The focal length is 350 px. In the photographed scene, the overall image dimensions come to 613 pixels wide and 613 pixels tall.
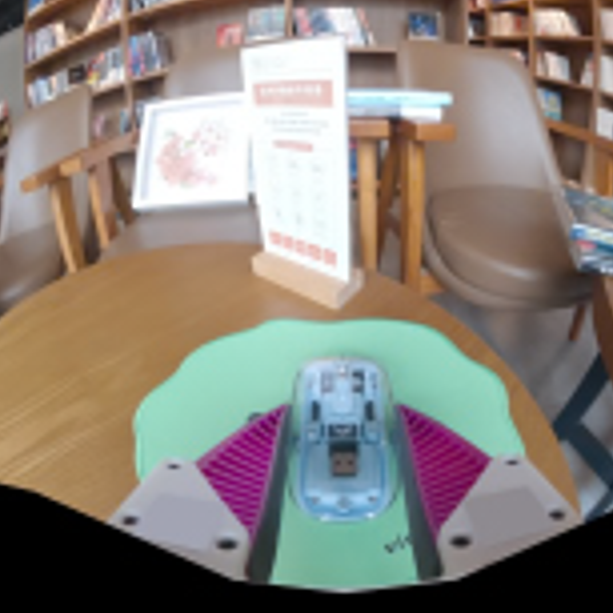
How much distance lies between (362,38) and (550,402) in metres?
1.710

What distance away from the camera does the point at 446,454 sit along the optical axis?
0.108 m

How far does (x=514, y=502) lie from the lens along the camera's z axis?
2.85 inches

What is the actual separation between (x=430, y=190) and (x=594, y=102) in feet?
5.811

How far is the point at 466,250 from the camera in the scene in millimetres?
560

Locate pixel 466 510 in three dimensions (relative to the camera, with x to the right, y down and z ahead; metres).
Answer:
(0.041, 0.057, 0.076)

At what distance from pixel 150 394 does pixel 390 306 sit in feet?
0.690

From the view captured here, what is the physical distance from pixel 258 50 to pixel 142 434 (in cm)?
29.7

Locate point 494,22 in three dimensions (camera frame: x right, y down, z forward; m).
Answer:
(1.693, -2.645, 2.075)

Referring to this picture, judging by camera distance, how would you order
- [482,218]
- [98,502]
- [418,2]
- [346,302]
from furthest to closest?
[418,2], [482,218], [346,302], [98,502]

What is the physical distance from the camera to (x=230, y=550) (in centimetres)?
6.7

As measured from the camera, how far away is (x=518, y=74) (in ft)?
2.344

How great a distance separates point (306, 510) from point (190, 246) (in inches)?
13.56

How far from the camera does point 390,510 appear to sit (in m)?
0.163

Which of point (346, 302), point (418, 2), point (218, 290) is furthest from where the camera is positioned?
point (418, 2)

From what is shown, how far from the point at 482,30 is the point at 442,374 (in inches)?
168.96

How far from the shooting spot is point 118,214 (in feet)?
3.434

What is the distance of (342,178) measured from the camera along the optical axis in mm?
242

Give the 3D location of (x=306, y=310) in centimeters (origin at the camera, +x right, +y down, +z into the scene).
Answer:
(0.0, 0.4, 30.4)

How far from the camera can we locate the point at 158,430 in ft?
0.696

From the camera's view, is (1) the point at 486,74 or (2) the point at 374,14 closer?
(1) the point at 486,74

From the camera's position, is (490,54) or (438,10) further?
(438,10)

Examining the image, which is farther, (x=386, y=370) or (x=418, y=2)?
(x=418, y=2)
